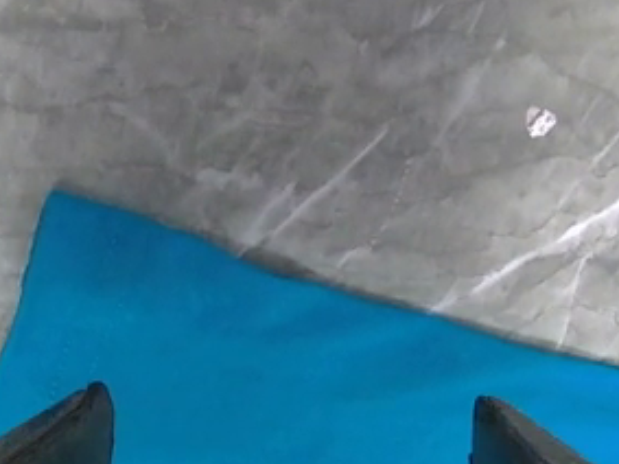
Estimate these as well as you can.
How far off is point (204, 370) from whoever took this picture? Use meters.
About 0.196 meters from the camera.

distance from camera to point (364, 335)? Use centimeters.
Point (364, 335) sits about 20.1 centimeters away.

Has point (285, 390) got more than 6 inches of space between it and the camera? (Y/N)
Y

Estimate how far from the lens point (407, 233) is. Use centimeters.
Somewhere near 18.9 centimeters.

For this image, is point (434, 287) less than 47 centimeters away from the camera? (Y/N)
Y

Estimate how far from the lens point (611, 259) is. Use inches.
8.1 inches, roughly.

